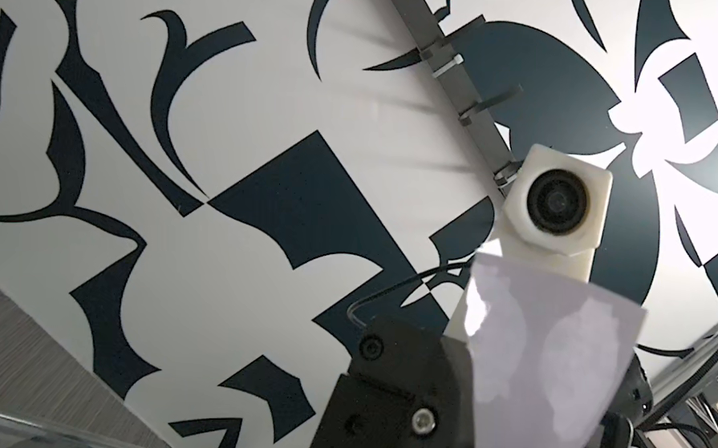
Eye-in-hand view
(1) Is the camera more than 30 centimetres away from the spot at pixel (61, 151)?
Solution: Yes
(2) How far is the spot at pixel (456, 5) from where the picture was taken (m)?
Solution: Around 0.594 metres
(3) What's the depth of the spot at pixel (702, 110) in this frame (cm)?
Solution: Around 61.0 centimetres
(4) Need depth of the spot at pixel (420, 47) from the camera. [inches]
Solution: Around 23.3 inches
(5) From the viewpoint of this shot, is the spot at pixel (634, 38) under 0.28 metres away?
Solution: No
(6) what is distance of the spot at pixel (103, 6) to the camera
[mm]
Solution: Around 605 millimetres
